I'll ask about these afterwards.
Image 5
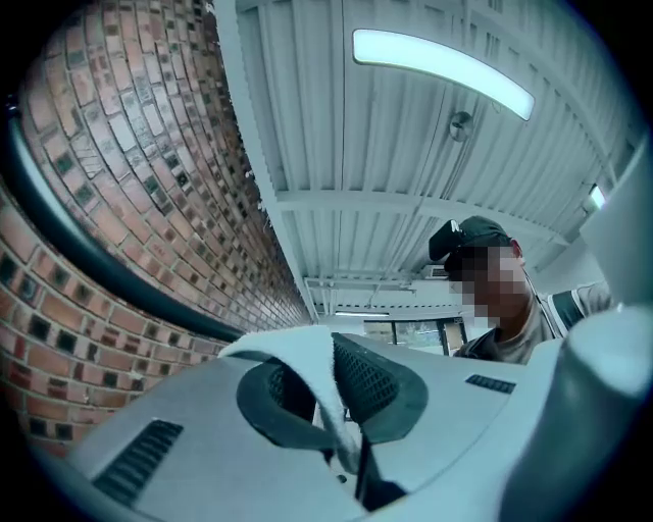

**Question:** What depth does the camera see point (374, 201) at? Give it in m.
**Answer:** 1.38 m

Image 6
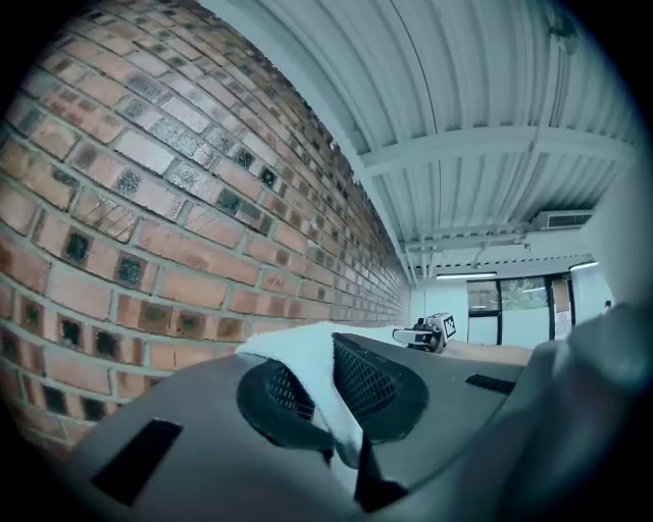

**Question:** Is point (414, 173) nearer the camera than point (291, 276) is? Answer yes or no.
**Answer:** no

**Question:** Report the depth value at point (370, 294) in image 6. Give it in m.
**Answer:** 0.92 m

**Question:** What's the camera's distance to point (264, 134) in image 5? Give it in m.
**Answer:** 1.06 m

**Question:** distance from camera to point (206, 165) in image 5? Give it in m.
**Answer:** 0.52 m

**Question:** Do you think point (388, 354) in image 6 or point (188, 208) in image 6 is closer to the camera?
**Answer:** point (388, 354) in image 6

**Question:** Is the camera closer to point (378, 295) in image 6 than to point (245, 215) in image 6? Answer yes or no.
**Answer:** no

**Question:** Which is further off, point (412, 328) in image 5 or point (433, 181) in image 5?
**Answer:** point (412, 328) in image 5

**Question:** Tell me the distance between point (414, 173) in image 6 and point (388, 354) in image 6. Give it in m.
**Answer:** 1.69 m

